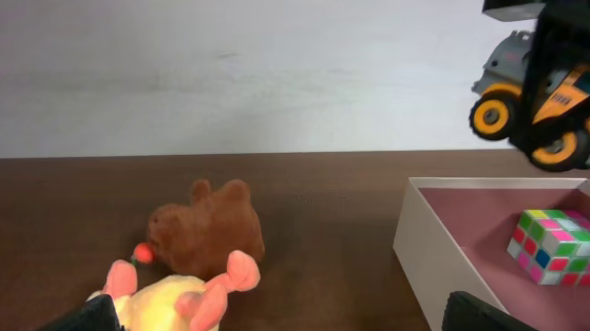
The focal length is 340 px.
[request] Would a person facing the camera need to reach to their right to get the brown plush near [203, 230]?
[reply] yes
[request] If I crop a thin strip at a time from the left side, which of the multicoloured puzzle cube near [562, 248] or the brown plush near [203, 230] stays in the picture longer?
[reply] the multicoloured puzzle cube
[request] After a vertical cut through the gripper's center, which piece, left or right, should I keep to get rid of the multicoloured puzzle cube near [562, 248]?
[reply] left
